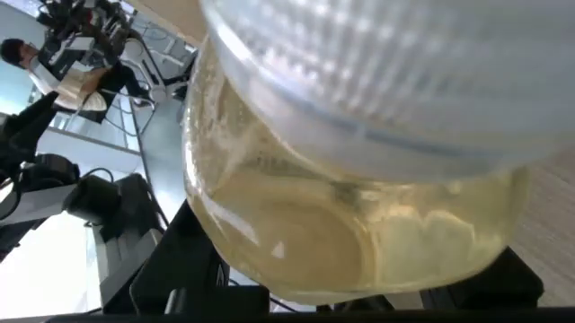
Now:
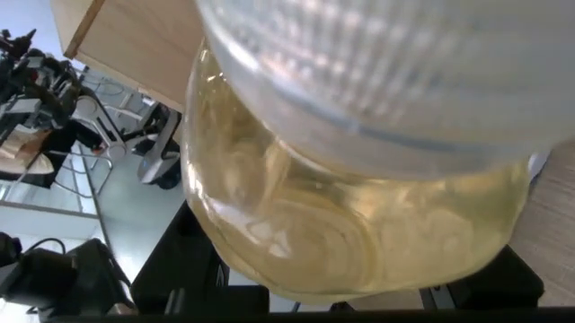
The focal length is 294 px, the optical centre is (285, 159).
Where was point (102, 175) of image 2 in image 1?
[146, 116]
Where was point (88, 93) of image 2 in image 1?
[136, 36]
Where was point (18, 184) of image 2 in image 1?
[75, 117]
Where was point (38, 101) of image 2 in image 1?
[92, 40]
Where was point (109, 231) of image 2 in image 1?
[149, 168]
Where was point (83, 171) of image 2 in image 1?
[129, 111]
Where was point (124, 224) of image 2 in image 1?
[163, 163]
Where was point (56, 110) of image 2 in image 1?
[107, 50]
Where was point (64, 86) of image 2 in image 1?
[114, 27]
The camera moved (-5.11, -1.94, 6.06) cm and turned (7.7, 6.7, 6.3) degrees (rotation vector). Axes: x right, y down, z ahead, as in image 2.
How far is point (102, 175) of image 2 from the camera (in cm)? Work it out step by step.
In image 1: (146, 116)
Lens distortion: small
With the camera's turn undone = (146, 116) rotated by (-7.7, -6.7, -6.3) degrees = (101, 173)
Disparity in y = 173 − 175 = -2 px, too small to triangulate
Estimated depth ≈ 286.9 cm
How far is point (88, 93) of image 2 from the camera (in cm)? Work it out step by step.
In image 1: (136, 36)
Lens distortion: small
With the camera's turn undone = (136, 36) rotated by (-7.7, -6.7, -6.3) degrees = (87, 92)
Disparity in x = 87 − 88 = -1 px, too small to triangulate
Estimated depth ≈ 159.6 cm
